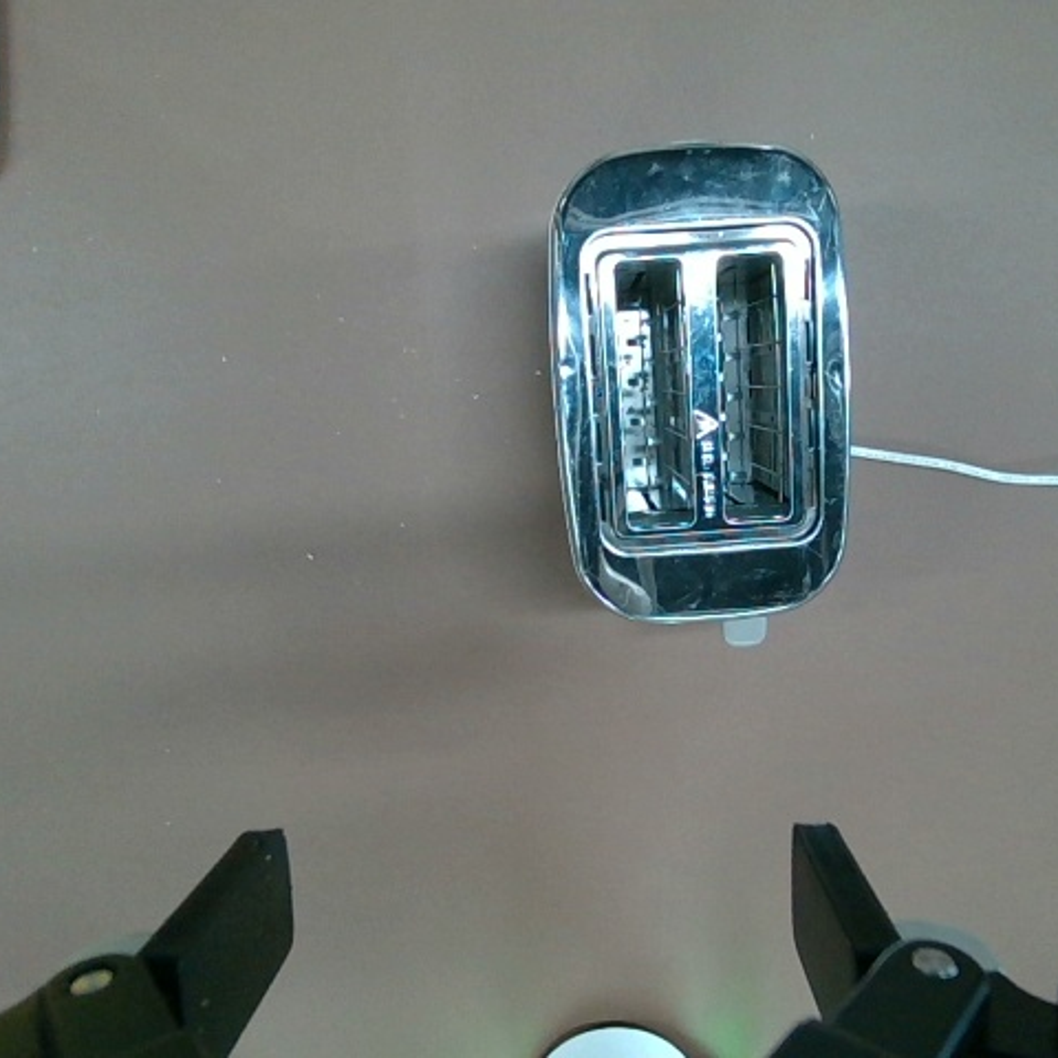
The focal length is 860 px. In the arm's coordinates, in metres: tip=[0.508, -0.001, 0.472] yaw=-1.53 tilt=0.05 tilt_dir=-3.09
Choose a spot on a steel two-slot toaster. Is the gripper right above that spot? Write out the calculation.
Steel two-slot toaster: at (699, 373)
Where the gripper would land: (572, 551)
Offset right in the picture ≈ 0.068 m
Offset up in the picture ≈ 0.094 m
Picture right, in the arm's axes = (cos(yaw), sin(yaw)) = (cos(-1.53), sin(-1.53)) = (0.041, -0.999)
Picture up, in the arm's axes = (-sin(yaw), cos(yaw)) = (0.999, 0.041)
Move = offset right × picture right + offset up × picture up = 0.068 × (0.041, -0.999) + 0.094 × (0.999, 0.041) = (0.097, -0.064) m
New position = tip + move = (0.508, -0.001) + (0.097, -0.064) = (0.605, -0.065) m
Length of the move = √(0.097² + (-0.064)²) = 0.116 m
Lined up (within 0.02 m)? 0.116 ≥ 0.02, so no
